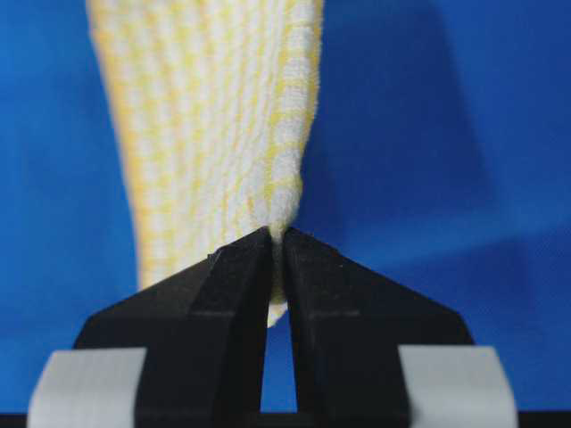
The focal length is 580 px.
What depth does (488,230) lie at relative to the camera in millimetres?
264

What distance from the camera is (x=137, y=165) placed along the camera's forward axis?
28.3 cm

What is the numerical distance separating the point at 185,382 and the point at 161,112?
23.0cm

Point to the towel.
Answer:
(204, 116)

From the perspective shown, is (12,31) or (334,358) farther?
(12,31)

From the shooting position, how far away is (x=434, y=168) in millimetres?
272

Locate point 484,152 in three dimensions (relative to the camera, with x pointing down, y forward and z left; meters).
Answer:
(-0.032, 0.270, -0.094)

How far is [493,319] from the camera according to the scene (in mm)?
258

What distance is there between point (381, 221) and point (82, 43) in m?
0.18

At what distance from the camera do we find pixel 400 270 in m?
0.27

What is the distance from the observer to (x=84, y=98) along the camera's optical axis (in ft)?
0.97

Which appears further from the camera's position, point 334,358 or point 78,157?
point 78,157

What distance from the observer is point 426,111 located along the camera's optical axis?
0.908 feet

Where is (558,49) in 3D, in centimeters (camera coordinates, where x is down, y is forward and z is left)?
(-8.2, 27.3, -13.0)

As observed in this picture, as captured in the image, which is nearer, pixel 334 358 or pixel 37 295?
pixel 334 358

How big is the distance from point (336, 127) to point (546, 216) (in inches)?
4.11

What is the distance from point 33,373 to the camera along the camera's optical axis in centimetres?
27.6

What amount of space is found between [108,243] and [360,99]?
0.466 feet
